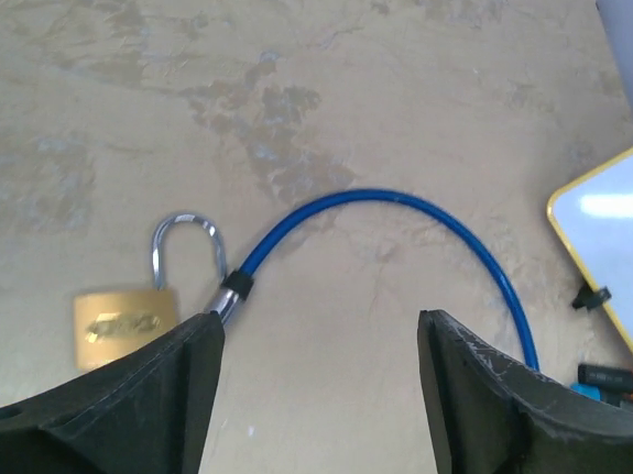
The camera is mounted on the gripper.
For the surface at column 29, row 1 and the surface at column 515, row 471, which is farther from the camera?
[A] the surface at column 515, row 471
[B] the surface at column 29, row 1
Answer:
B
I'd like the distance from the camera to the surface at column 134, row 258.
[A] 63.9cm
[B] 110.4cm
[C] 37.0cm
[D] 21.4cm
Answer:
C
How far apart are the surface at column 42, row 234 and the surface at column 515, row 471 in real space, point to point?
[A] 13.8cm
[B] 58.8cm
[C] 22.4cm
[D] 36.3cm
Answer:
D
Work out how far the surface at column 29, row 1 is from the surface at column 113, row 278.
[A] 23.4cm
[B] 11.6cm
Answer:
A
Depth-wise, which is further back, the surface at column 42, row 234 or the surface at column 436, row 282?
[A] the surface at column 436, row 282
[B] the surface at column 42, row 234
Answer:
A
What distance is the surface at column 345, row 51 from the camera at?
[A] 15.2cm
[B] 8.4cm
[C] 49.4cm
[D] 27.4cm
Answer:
C
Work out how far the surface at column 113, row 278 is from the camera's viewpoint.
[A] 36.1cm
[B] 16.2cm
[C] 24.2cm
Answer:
A
